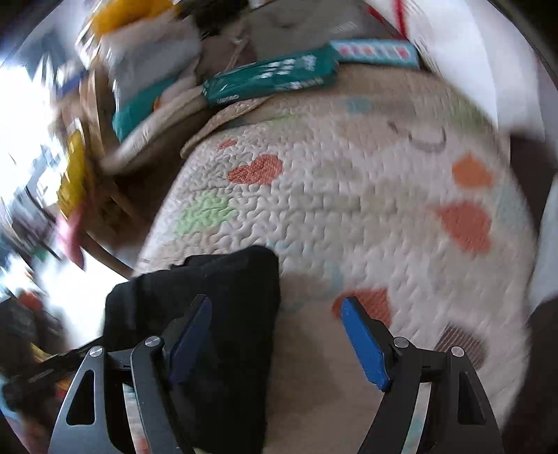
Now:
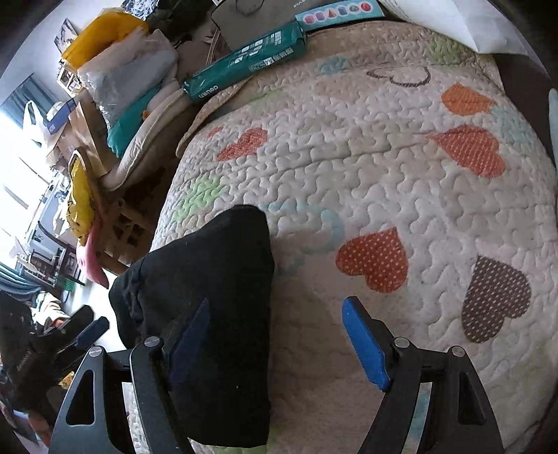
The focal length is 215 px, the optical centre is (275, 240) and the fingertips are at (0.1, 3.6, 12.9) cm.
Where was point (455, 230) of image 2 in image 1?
[435, 297]
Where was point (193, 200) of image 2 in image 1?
[197, 215]
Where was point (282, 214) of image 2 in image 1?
[288, 255]
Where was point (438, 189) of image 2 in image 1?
[429, 259]
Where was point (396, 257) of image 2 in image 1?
[382, 313]
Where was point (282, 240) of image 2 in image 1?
[285, 280]
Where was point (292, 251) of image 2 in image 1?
[293, 293]
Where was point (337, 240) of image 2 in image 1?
[335, 290]
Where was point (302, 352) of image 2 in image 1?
[294, 381]
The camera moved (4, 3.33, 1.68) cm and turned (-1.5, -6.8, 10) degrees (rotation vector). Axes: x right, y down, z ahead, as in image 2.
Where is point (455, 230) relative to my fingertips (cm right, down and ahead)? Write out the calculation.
Same point in image 1: (435, 297)
Lens distortion: too large to triangulate
Depth by eye ≈ 13.7 cm
Right of the camera ≈ 15.5 cm
Down from the camera ≈ -0.9 cm
From the fingertips = (right, down, depth) − fingertips = (15.5, -0.9, 13.7) − (0.1, 3.6, 12.9) = (15.4, -4.5, 0.8) cm
If I closed now, would that point be between the fingertips? no
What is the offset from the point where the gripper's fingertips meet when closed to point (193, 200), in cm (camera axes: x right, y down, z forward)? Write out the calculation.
Same point in image 1: (197, 215)
Lens distortion: too large to triangulate
Depth by eye ≈ 31.2 cm
Right of the camera ≈ -12.8 cm
Down from the camera ≈ -6.2 cm
From the fingertips = (right, down, depth) − fingertips = (-12.8, -6.2, 31.2) − (0.1, 3.6, 12.9) = (-12.9, -9.8, 18.3) cm
If I closed now, would that point be between the fingertips? no
